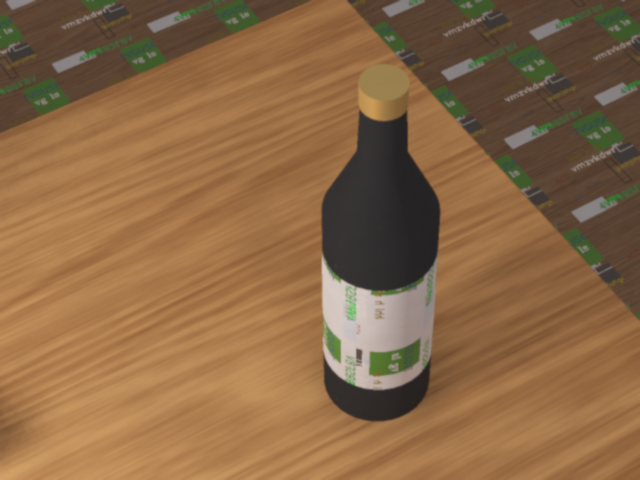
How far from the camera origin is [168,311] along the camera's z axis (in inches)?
51.12

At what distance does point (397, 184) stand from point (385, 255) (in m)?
0.05

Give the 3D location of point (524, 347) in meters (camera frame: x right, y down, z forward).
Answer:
(0.149, 0.078, 1.274)

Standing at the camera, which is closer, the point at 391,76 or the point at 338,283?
the point at 391,76

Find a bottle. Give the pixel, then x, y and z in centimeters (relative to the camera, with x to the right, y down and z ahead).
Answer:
(379, 262), at (3.7, 1.4, 109.6)

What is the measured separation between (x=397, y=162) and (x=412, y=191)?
0.03 meters

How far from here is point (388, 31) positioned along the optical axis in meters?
2.74

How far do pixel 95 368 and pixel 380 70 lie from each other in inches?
14.26

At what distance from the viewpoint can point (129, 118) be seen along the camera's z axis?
4.673ft

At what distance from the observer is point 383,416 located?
4.035ft

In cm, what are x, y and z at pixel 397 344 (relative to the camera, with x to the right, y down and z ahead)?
(5.2, 7.0, 116.6)

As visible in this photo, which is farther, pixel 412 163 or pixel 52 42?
pixel 52 42

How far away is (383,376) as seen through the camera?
1192mm

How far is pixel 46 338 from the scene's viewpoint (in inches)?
50.55

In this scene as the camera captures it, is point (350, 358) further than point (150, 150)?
No

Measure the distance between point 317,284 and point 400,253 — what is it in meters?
0.23

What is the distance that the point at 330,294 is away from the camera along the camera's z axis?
1.15m

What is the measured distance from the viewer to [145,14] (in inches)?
108.90
